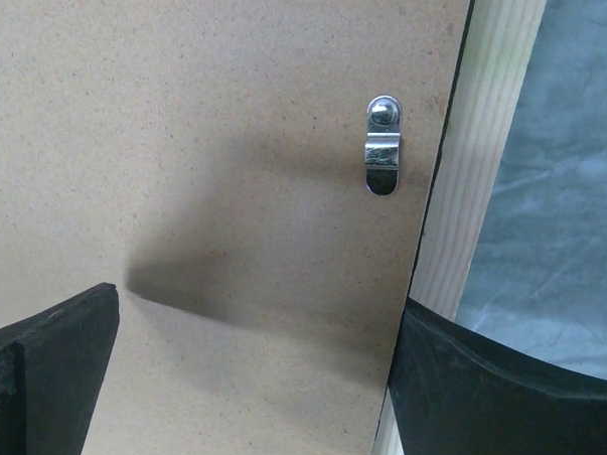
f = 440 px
What is the maximum extent of the small metal clip at x=386, y=108? About 24 mm.
